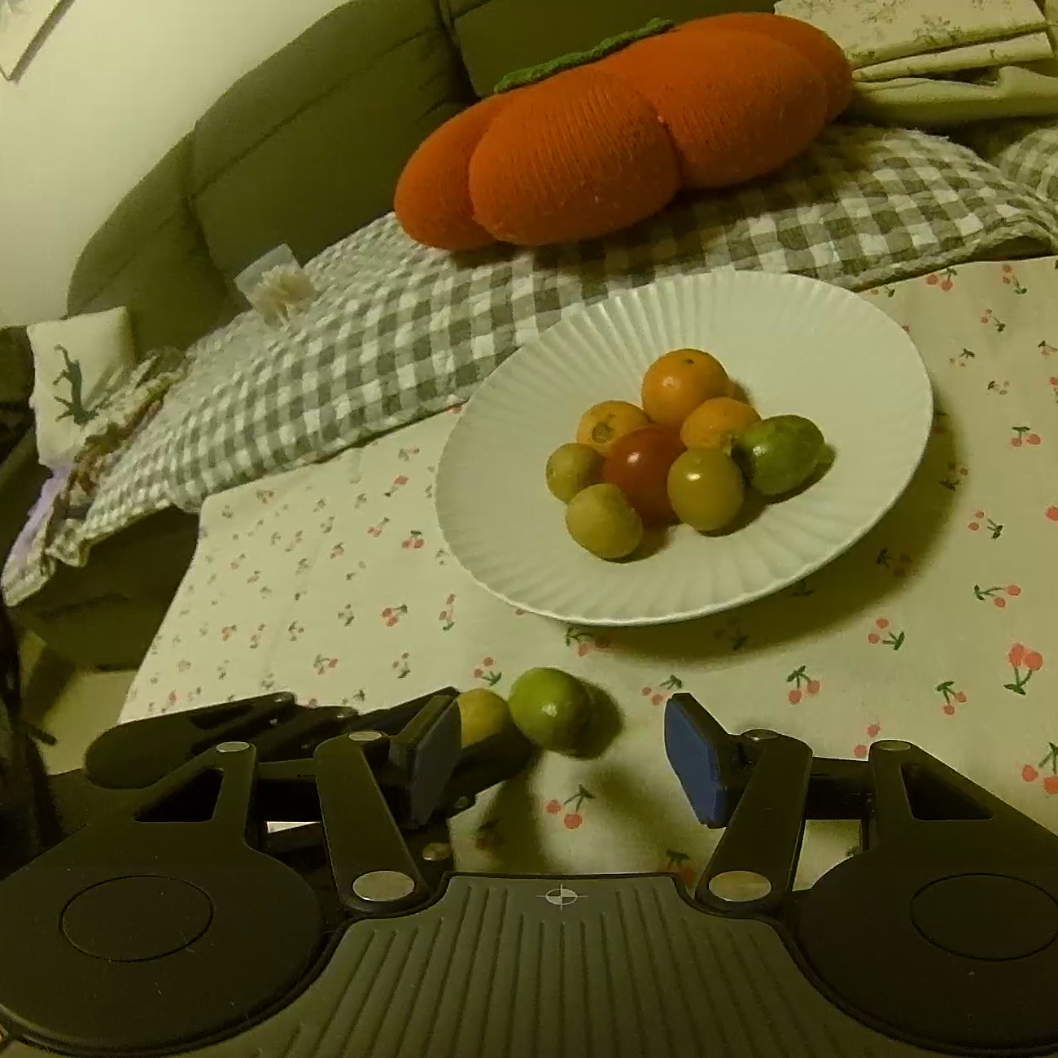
Depth comparison of the white plate at (848, 343) and the green fruit at (551, 710): the farther is the white plate.
The green fruit at (551, 710) measures 3 cm across.
